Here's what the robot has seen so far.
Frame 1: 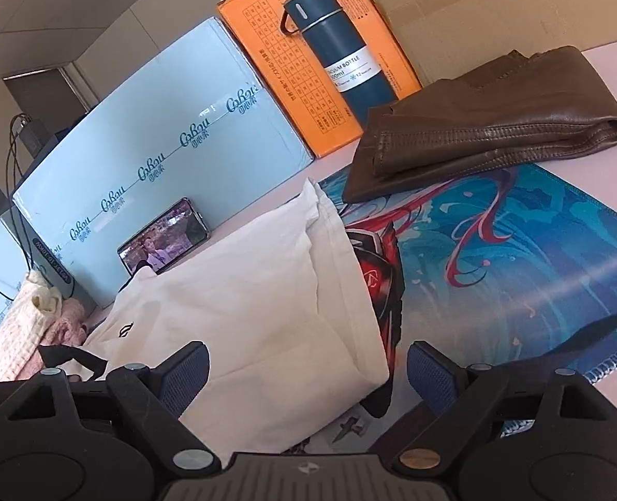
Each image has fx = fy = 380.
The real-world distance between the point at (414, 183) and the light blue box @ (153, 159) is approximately 42.8 centimetres.
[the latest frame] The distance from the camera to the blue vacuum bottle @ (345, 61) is 45.2 centimetres.
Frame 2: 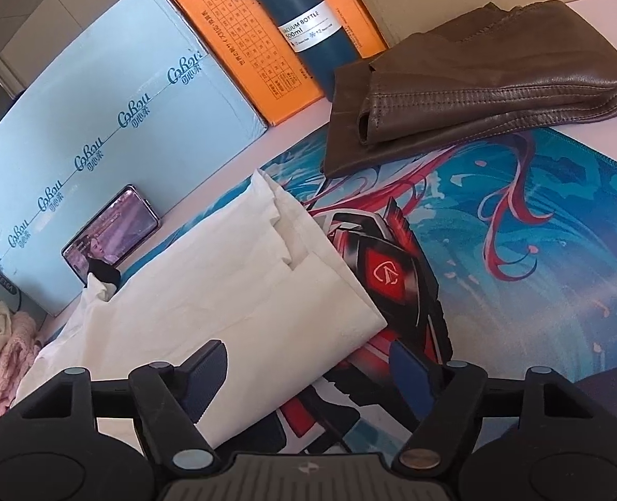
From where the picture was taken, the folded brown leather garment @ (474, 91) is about 20.9 centimetres away.
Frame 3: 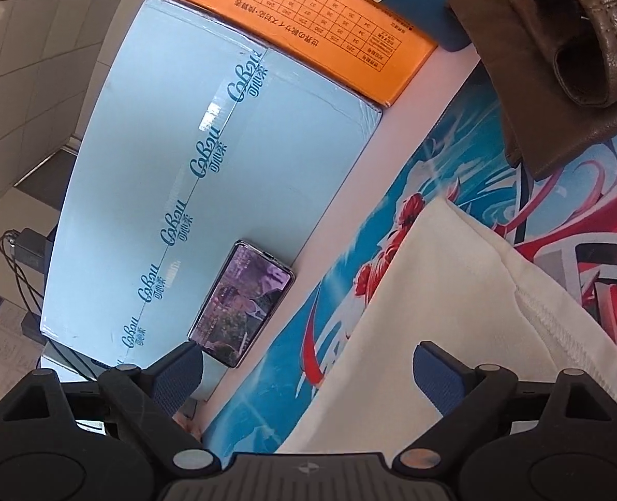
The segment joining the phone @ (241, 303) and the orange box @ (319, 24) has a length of 31.8 centimetres.
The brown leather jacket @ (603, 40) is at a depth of 7.9 centimetres.
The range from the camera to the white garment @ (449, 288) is 16.5 centimetres.
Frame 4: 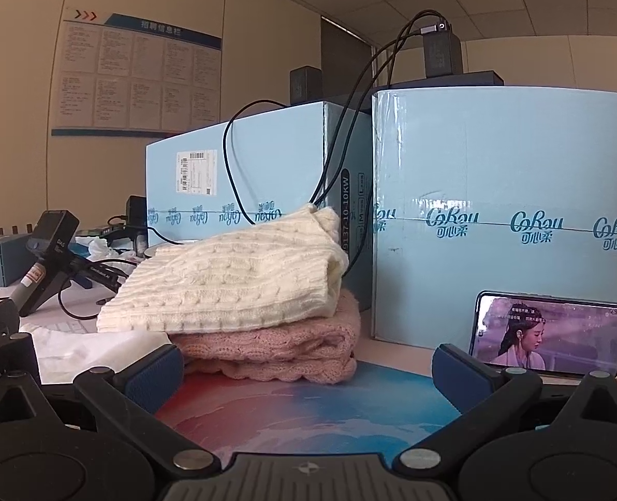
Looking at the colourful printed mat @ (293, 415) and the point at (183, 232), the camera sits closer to the colourful printed mat @ (293, 415).
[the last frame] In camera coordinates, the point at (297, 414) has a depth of 27.9 centimetres.
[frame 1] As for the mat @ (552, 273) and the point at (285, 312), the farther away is the point at (285, 312).
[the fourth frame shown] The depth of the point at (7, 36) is 133.9 centimetres.
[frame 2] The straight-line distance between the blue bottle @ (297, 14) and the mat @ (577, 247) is 37.9 centimetres.
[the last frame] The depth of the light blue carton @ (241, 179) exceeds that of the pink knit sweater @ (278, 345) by 25.6 centimetres.
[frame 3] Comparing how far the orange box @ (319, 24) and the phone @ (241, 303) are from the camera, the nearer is the orange box.
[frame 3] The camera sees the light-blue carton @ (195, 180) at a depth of 39.7 centimetres.
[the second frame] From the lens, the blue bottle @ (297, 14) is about 38.0 centimetres away.
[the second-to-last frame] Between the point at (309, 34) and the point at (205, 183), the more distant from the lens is the point at (205, 183).
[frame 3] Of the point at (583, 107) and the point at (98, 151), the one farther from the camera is the point at (98, 151).
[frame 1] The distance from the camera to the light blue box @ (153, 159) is 56.4 centimetres.
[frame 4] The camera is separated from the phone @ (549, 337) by 31.8 centimetres.
